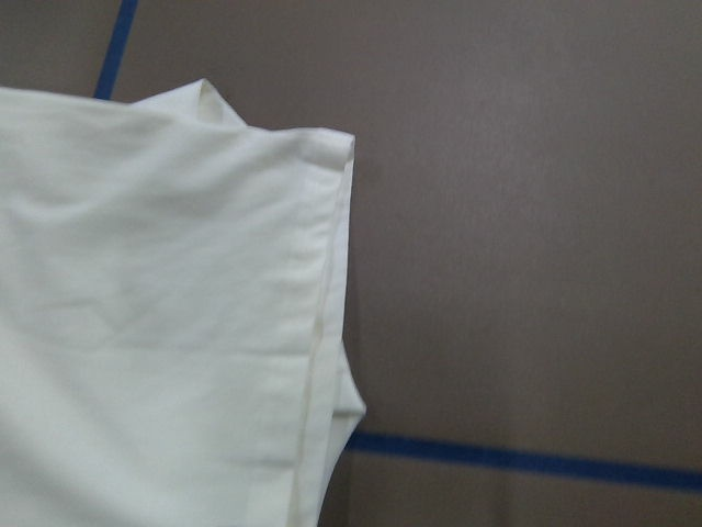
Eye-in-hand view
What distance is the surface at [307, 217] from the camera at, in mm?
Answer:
About 276 millimeters.
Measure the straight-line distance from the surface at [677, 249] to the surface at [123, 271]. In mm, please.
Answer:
About 299 millimeters.
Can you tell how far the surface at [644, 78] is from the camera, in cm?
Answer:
About 30.8 centimeters.
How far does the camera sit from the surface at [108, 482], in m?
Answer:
About 0.233 meters.
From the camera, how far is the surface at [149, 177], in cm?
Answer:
About 28.2 centimeters.
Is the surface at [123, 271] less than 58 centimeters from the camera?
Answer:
Yep.
